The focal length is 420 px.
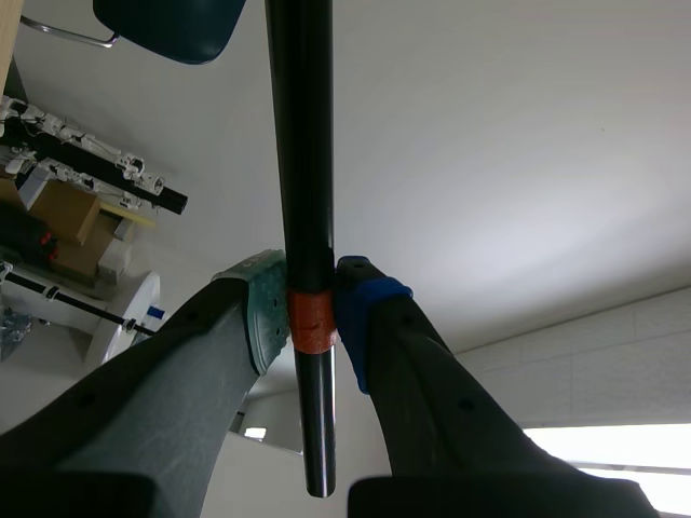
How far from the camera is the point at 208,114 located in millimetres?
1424

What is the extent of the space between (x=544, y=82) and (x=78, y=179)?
1.80 metres

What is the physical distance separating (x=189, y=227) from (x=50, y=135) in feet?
2.35

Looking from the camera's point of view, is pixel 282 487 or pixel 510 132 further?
pixel 282 487

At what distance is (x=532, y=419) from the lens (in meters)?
1.91

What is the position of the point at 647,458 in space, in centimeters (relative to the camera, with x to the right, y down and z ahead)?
(97.6, 66.9, 138.0)

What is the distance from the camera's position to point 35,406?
206.5cm

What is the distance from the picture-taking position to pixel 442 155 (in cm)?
133.0

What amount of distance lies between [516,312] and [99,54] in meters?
1.99

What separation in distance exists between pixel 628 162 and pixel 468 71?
53.0cm

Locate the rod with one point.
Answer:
(302, 163)

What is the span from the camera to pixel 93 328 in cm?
210.4

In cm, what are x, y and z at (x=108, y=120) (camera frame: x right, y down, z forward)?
(-93.7, -52.3, 160.5)

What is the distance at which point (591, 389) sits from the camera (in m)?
1.69

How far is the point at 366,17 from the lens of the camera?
1.01 m

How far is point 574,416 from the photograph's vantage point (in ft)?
5.60

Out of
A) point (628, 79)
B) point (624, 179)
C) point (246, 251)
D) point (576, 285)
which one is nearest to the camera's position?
point (628, 79)

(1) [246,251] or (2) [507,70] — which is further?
(1) [246,251]
